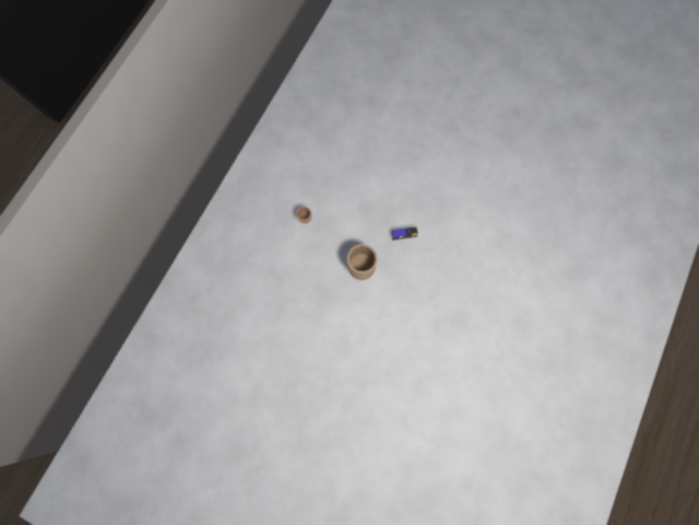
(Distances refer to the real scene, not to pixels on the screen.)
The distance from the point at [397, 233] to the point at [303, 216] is 0.203 m.
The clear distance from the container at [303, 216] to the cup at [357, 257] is 0.116 m.
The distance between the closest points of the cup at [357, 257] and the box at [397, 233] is 0.056 m.
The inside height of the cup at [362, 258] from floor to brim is 0.059 m.
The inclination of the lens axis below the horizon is 76 degrees.
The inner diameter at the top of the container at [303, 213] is 0.026 m.
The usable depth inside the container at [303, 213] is 0.023 m.
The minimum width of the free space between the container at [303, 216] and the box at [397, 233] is 0.169 m.
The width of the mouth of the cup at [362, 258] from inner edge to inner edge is 0.050 m.
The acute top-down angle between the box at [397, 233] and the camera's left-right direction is 8 degrees.
